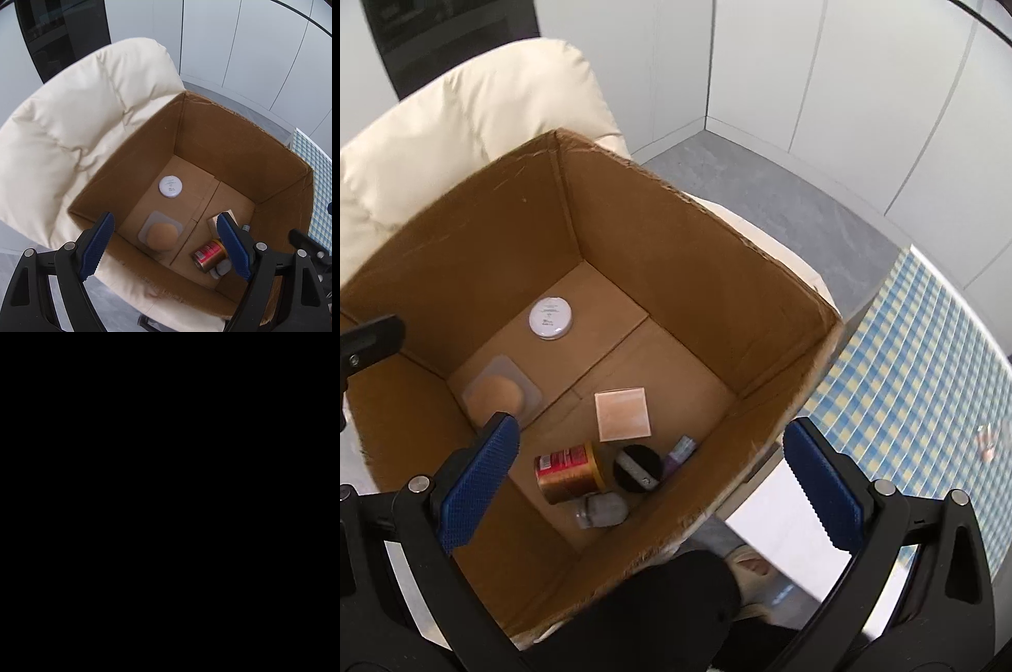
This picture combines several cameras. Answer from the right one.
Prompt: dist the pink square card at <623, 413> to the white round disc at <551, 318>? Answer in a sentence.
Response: Between the pink square card at <623, 413> and the white round disc at <551, 318>, the distance is 15.7 centimeters.

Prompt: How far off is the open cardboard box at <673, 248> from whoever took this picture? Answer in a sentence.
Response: The scene depth at the open cardboard box at <673, 248> is 25.6 centimeters.

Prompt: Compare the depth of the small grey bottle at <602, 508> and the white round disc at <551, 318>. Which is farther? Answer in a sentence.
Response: Of the small grey bottle at <602, 508> and the white round disc at <551, 318>, the more distant from the viewpoint is the white round disc.

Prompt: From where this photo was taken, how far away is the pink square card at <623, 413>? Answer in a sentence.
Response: Seen from the camera, the pink square card at <623, 413> lies at a depth of 30.7 centimeters.

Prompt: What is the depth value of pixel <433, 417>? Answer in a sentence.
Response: The camera sees pixel <433, 417> at a depth of 24.4 centimeters.

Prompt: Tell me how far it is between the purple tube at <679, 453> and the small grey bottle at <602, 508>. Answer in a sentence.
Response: Measured point to point, the purple tube at <679, 453> and the small grey bottle at <602, 508> are 10.2 centimeters apart.

